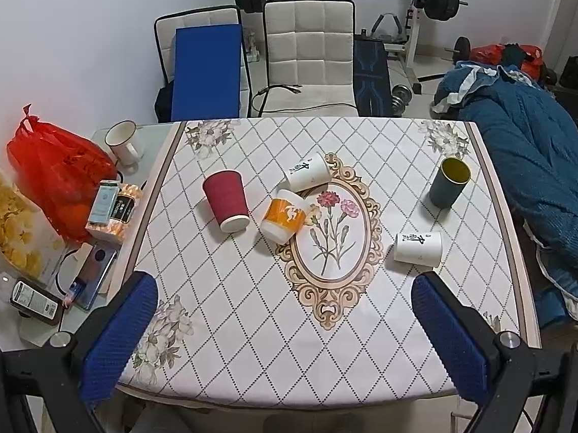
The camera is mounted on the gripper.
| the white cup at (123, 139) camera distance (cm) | 76 |
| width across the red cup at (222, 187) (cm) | 7 |
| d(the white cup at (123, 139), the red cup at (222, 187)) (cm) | 36 |
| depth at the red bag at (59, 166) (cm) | 58 |
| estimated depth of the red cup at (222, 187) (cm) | 62 |
